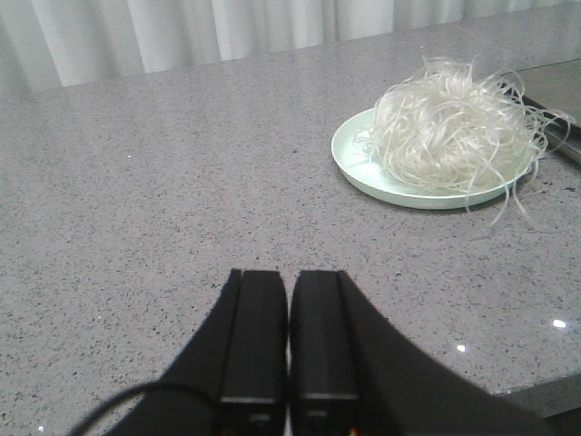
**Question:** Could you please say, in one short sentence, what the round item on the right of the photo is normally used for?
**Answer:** It is normally used for holding or serving food.

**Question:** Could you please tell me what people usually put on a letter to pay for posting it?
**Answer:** A postage stamp

**Question:** Is the plate at (363, 173) more than 40 inches from where the picture was taken? (yes/no)
**Answer:** no

**Question:** What's the distance from my viewpoint to the spot at (199, 52)?
**Answer:** around 30.3 inches

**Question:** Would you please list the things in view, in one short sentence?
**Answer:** I can see a pale green plate holding a tangle of thin, whitish noodle-like strands, a speckled grey surface, a white ridged backdrop, a dark object at the right edge and the black gripper fingers.

**Question:** Measure the straight-line distance from the plate at (363, 173) to the spot at (187, 262).
**Answer:** around 7.3 inches

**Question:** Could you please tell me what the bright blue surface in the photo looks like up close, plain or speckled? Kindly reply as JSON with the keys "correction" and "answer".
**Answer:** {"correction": "The surface is grey, not bright blue.", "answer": "speckled"}

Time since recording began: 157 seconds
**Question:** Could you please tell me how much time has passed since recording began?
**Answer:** 157 seconds

